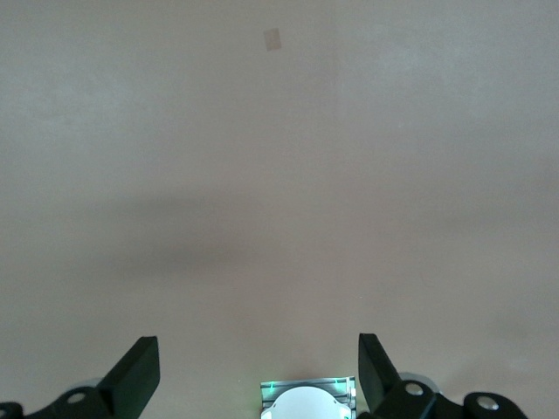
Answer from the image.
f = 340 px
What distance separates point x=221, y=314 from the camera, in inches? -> 25.7 in.
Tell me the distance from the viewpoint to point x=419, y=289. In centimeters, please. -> 63.2 cm.
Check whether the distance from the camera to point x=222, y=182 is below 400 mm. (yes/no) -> No.
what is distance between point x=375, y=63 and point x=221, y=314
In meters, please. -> 0.520 m.
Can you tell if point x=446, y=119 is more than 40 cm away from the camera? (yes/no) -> Yes.
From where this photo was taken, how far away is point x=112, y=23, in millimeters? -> 517 mm.
